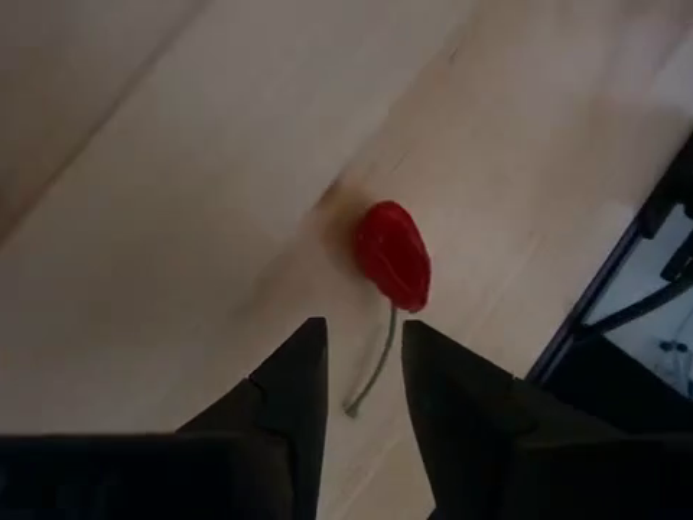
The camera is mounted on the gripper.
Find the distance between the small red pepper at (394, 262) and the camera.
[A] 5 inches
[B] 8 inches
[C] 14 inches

[A]

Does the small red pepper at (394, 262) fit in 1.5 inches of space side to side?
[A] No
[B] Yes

[B]

